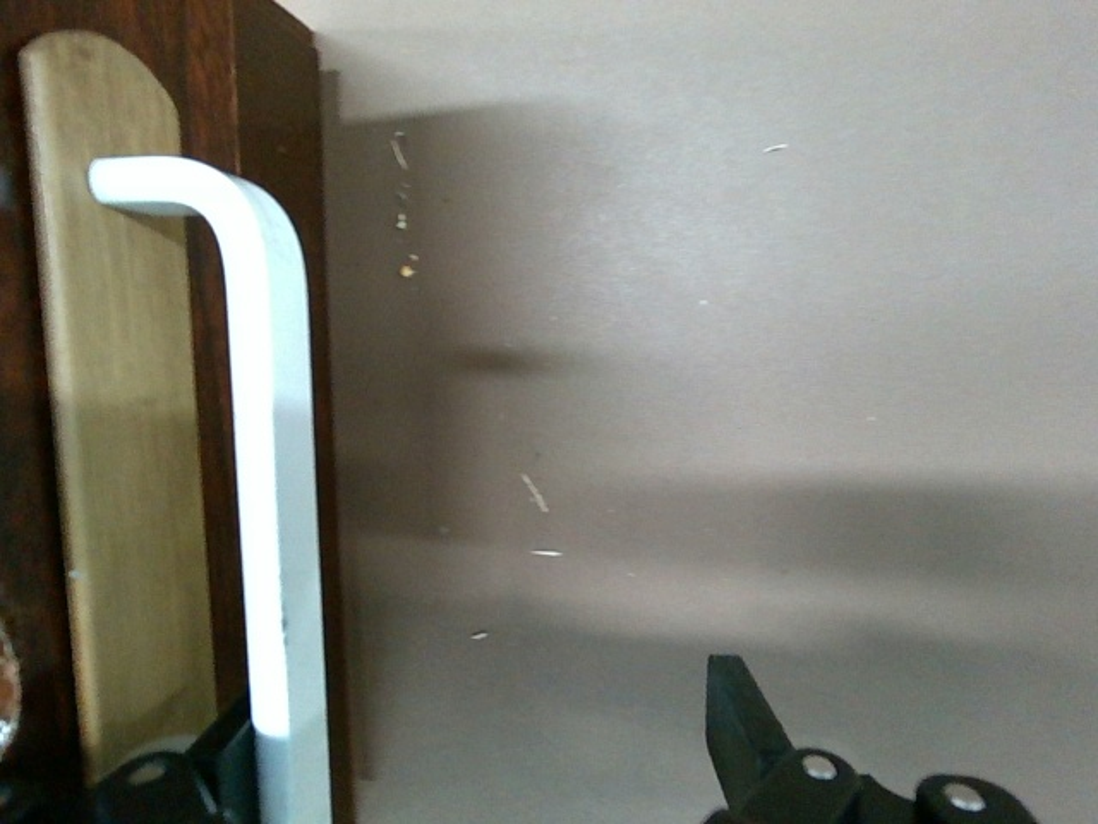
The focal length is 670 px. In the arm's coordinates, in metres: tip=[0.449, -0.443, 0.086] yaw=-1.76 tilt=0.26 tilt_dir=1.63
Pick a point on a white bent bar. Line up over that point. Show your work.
White bent bar: pixel (277, 496)
Spot straight below the gripper: (589, 546)
Gap right in the image ~ -0.024 m
Gap up in the image ~ 0.056 m
Image right, in the arm's axes = (cos(yaw), sin(yaw)) = (cos(-1.76), sin(-1.76)) = (-0.188, -0.982)
Image up, in the arm's axes = (-sin(yaw), cos(yaw)) = (0.982, -0.188)
Move = gap right * image right + gap up * image up = -0.024 * (-0.188, -0.982) + 0.056 * (0.982, -0.188) = (0.060, 0.013) m
New position = tip + move = (0.449, -0.443) + (0.060, 0.013) = (0.509, -0.430) m
Distance to move = sqrt(0.060**2 + 0.013**2) = 0.061 m
Lined up to begin with (within 0.02 m)? 0.061 >= 0.02, so no
